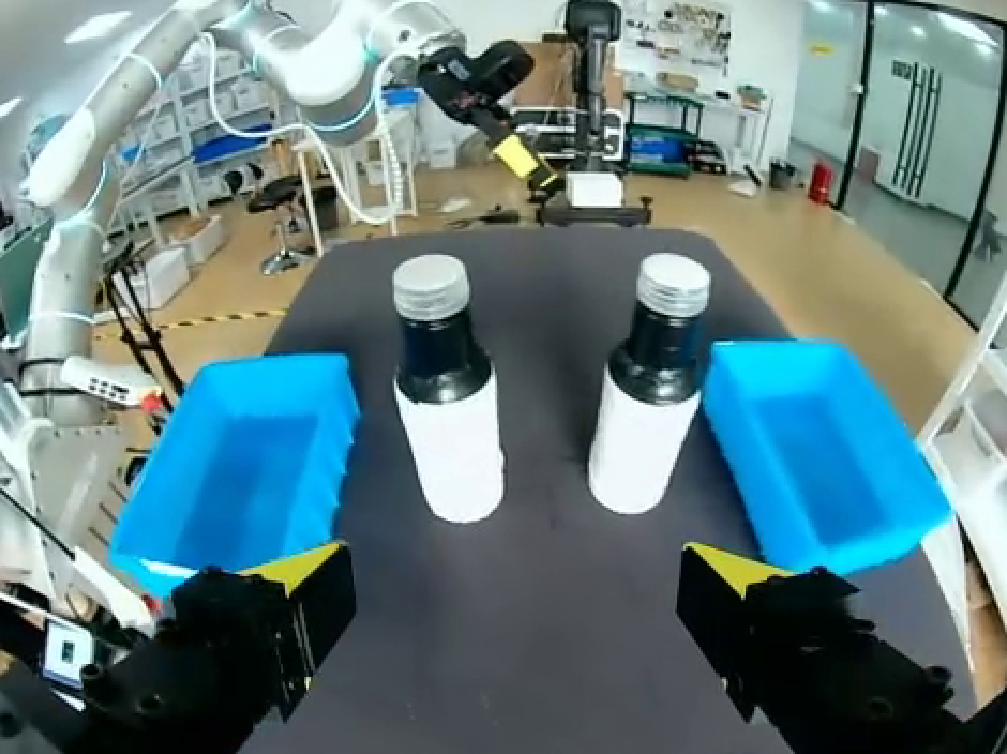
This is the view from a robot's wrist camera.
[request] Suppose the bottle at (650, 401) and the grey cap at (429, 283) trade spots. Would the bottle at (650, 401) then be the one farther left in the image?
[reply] yes
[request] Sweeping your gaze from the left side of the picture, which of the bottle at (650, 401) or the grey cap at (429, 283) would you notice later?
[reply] the bottle
